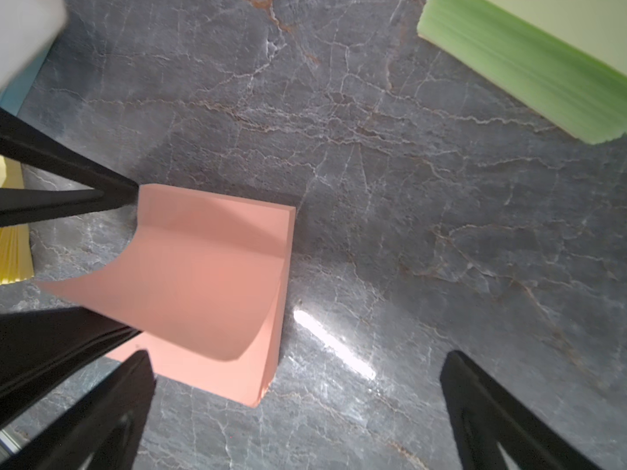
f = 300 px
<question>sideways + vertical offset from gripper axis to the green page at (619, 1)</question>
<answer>You'd move 10.5 cm to the right and 9.9 cm up.</answer>
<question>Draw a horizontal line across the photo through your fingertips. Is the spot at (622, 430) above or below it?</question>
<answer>In the photo, the spot at (622, 430) is below the fingertips.</answer>
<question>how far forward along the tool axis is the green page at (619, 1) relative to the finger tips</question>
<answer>5.2 cm from the fingertips.</answer>
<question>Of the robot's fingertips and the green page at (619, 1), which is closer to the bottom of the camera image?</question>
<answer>The robot's fingertips are closer to the bottom edge than the green page at (619, 1).</answer>
